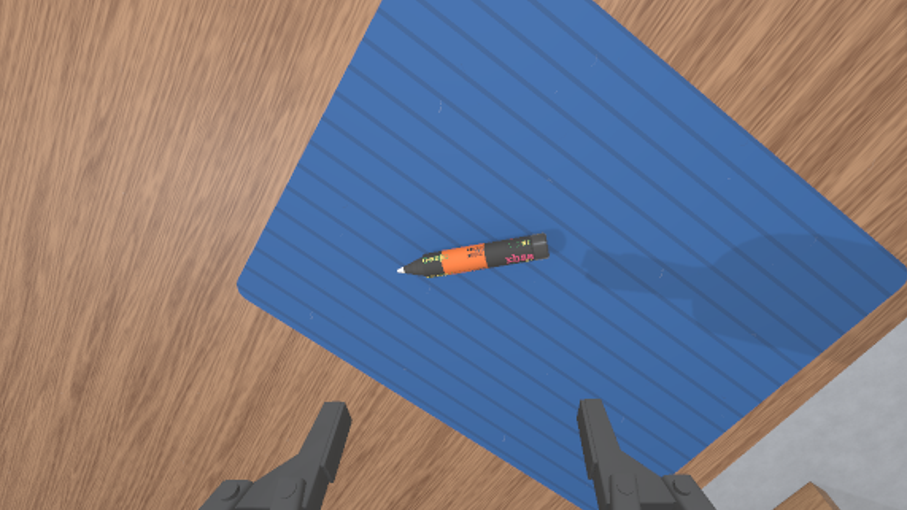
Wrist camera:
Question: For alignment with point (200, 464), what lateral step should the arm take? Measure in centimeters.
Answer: Left 21.9 centimeters

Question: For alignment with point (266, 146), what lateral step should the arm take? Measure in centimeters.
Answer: Left 11.8 centimeters

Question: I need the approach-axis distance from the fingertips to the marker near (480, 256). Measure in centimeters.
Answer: 10.4 centimeters

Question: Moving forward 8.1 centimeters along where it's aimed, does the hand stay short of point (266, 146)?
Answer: Yes

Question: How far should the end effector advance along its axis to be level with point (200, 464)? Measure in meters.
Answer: 0.080 meters

